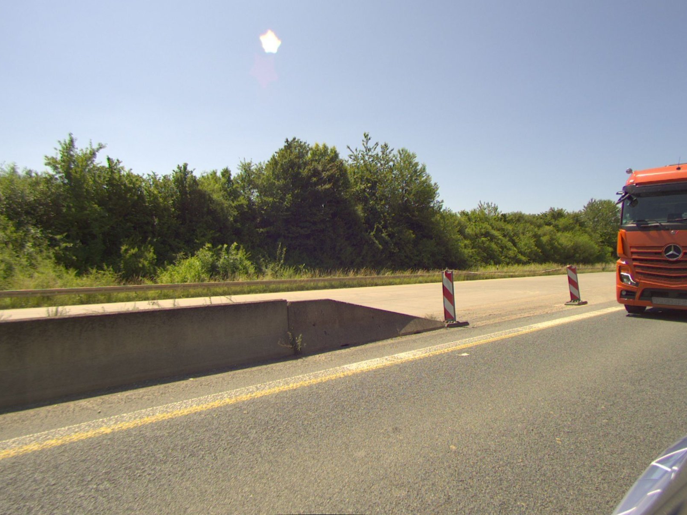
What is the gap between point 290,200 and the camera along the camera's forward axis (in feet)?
116

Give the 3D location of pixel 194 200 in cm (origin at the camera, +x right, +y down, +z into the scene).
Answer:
(-1128, -415, 3172)

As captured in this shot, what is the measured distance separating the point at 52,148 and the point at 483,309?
92.8 ft

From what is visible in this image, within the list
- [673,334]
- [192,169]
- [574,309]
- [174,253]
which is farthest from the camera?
[192,169]

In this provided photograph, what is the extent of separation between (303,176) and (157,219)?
1308 centimetres

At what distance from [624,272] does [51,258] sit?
84.1 feet

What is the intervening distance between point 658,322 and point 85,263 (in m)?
27.8

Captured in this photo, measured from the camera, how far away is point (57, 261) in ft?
78.7

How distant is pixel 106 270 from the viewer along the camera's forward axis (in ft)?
81.6

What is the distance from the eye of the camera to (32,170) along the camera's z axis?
91.1 ft

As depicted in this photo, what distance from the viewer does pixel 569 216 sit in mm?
74626

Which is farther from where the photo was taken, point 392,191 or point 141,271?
point 392,191

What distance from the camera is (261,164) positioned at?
38599mm

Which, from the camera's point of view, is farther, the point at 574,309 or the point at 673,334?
the point at 574,309

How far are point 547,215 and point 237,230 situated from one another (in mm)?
58694

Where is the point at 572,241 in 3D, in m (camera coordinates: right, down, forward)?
(34.63, -2.35, 66.32)

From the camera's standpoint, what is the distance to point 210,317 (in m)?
5.68

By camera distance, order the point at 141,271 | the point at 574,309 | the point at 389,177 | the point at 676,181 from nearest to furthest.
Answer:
the point at 676,181
the point at 574,309
the point at 141,271
the point at 389,177

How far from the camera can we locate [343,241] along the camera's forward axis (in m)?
39.8

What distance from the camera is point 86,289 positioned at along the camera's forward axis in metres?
20.1

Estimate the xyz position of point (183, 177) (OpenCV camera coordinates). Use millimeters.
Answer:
(-12470, -5984, 32485)

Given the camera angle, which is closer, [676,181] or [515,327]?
[515,327]

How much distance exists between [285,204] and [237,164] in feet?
22.0
